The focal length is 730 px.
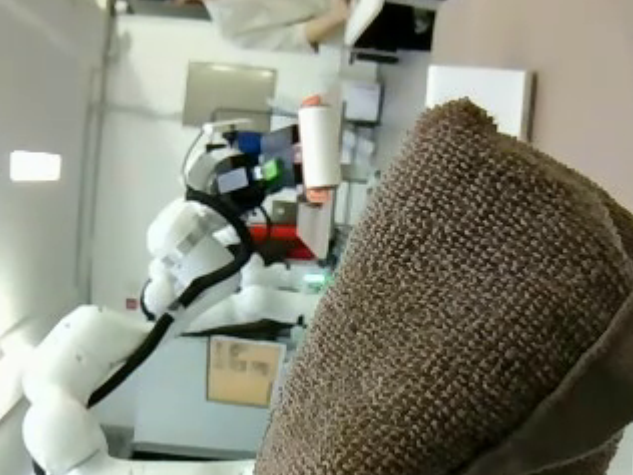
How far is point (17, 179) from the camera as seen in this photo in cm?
421.0

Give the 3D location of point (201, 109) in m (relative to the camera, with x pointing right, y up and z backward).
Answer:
(-0.866, 0.989, -5.520)

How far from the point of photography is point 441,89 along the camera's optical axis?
78.9cm

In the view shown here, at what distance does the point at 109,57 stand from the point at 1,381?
8.853 feet

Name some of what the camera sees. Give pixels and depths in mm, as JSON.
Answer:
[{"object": "brown towel", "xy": [451, 353], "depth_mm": 107}]

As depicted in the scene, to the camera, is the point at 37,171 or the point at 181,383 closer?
the point at 37,171

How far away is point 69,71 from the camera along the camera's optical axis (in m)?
5.082

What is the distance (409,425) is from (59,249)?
541.4 centimetres

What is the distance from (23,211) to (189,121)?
1.602 metres

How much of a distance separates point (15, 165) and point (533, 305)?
4.468m

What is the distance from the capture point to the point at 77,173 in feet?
17.578

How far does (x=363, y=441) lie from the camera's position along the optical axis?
0.107 metres

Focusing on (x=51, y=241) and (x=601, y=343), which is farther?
(x=51, y=241)

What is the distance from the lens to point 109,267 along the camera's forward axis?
5.500m

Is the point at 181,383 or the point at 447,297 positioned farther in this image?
the point at 181,383

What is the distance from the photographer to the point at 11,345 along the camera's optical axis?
426.2 centimetres

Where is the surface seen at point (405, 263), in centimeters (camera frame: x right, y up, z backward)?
(1.4, -0.4, -11.3)

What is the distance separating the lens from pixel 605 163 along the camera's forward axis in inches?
22.24
